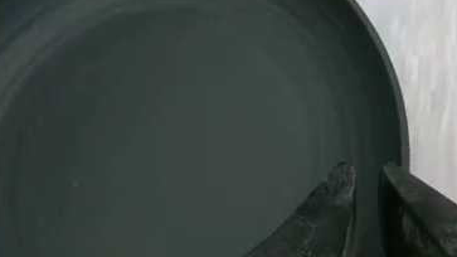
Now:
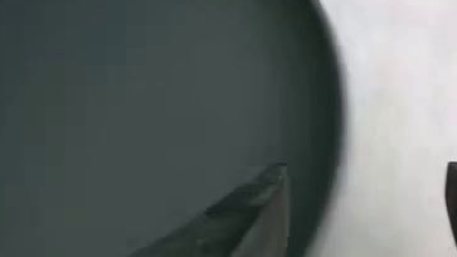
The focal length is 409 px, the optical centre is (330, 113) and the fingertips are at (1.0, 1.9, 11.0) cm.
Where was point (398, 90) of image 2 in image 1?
[451, 89]
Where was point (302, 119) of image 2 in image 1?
[358, 128]
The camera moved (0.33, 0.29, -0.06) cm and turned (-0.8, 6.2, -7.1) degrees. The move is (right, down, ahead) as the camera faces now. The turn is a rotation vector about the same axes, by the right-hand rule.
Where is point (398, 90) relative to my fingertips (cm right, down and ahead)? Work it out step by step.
Same point in image 1: (451, 89)
Lens distortion: small
Corrected for the turn = (451, 89) rotated by (0.8, -6.2, 7.1) degrees = (407, 96)
Parallax in x = 407 - 398 = 9 px, too small to triangulate
Depth: about 17.3 cm
Right of the camera = (x - centre x) * depth / focal length = (398 - 330) * 17.3 / 409 = 2.9 cm
Down from the camera = (y - centre y) * depth / focal length = (90 - 113) * 17.3 / 409 = -1.0 cm
From the fingertips = (right, down, depth) - fingertips = (2.9, -1.0, 17.3) - (1.0, 1.9, 11.0) = (1.9, -2.9, 6.3) cm
Between the fingers? no
